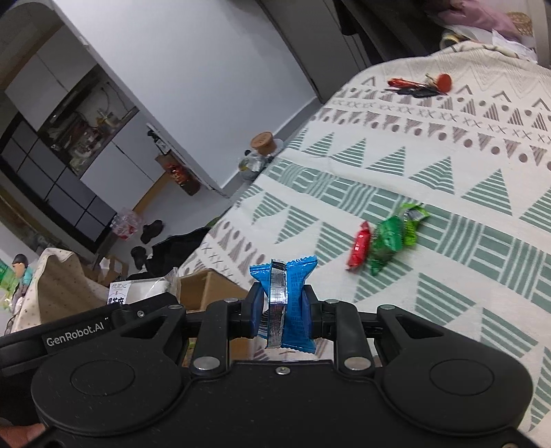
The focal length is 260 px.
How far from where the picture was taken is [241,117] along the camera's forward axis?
1369mm

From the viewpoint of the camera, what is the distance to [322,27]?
104.0 cm

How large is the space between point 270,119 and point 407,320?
155.5 centimetres

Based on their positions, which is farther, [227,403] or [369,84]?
[369,84]

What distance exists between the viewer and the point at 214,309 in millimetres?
86

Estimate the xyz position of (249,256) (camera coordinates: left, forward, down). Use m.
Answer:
(0.052, 0.405, 0.047)

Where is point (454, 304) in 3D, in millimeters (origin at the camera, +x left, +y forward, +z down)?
(-166, 199, 74)

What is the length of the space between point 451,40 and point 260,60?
3.710ft

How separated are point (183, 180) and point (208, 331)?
177.7cm

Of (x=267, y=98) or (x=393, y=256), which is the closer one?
(x=393, y=256)

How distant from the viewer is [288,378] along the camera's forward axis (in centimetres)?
5.3

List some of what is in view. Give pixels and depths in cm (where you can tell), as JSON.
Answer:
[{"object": "red snack", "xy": [359, 245], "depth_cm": 28.9}, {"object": "blue snack packet", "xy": [288, 303]}, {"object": "patterned bedspread", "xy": [448, 165], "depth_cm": 29.2}]

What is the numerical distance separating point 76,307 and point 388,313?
118.1 cm

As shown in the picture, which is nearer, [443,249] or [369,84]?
[443,249]

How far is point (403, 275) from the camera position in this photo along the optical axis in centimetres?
25.4

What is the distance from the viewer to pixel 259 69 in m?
1.301

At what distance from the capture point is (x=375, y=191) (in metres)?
0.347

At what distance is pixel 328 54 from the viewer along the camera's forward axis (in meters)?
1.202
